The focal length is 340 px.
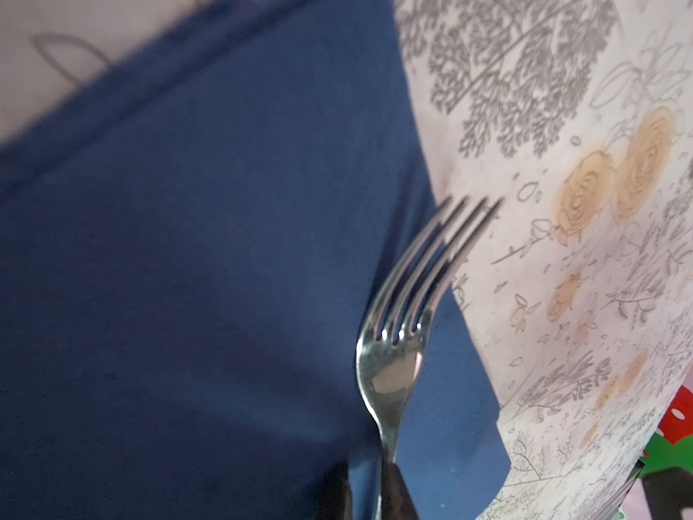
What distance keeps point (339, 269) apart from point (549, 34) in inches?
2.82

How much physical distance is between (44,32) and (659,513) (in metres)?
0.21

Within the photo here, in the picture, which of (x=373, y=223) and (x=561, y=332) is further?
(x=561, y=332)

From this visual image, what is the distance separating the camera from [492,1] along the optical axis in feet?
0.23

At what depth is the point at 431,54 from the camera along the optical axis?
67mm

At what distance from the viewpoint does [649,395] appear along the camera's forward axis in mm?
299

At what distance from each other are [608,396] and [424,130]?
0.26 meters

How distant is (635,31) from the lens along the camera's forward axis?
96 millimetres

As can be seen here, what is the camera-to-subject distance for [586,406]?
0.20 meters

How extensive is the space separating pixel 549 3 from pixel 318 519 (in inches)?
4.62

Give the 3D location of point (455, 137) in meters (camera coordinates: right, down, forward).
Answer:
(0.025, -0.025, 0.076)

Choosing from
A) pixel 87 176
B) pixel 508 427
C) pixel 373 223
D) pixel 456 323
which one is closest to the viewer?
pixel 87 176

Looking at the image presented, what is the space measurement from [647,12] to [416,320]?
106 millimetres

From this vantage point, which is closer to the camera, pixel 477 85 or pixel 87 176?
pixel 87 176

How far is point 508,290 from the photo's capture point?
108mm

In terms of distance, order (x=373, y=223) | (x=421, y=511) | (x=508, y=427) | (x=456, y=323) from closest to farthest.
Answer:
1. (x=373, y=223)
2. (x=456, y=323)
3. (x=421, y=511)
4. (x=508, y=427)

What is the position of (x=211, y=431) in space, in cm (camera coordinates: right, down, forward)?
(-2.6, 3.1, 6.5)

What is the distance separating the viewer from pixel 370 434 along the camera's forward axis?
9.1 cm

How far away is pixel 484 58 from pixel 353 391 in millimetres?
76

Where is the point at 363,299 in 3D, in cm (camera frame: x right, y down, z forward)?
(0.4, 0.9, 7.4)

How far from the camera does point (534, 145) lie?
0.09 metres

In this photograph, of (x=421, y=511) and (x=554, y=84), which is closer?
(x=554, y=84)

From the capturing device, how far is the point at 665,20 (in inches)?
4.03
